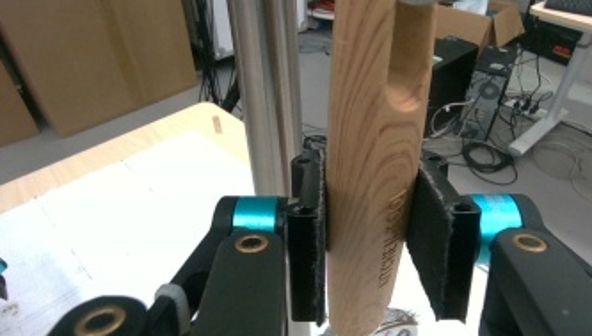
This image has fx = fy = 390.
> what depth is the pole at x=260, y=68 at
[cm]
11.2 cm, roughly.
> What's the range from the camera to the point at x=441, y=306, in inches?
Approximately 3.2 in.
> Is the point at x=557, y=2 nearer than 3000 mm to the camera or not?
Yes.
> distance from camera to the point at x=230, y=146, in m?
That's 0.700 m.
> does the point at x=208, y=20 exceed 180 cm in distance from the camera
No.
